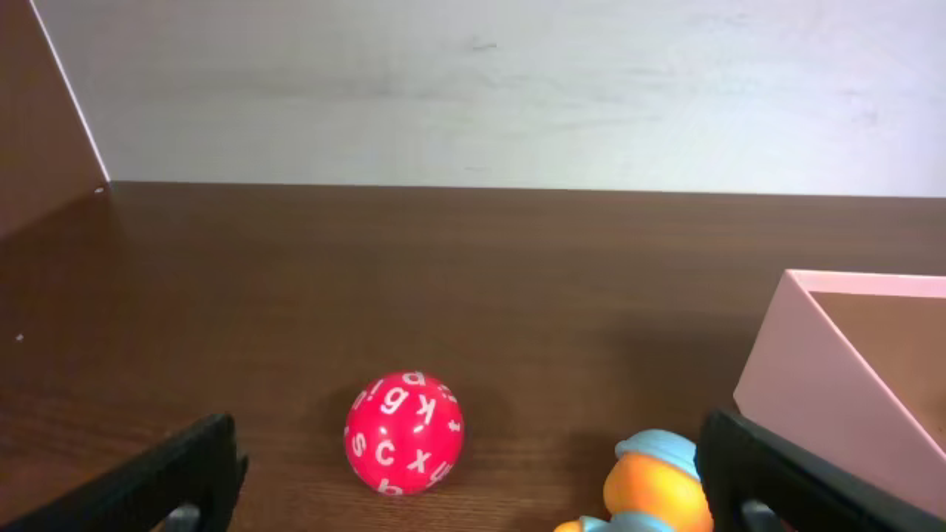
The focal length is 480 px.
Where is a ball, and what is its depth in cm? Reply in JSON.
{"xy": [405, 420], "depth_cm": 23.9}
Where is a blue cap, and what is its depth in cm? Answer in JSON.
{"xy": [655, 442], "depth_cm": 23.7}
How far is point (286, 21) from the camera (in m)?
0.546
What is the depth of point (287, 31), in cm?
55.1
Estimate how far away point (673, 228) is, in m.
0.525
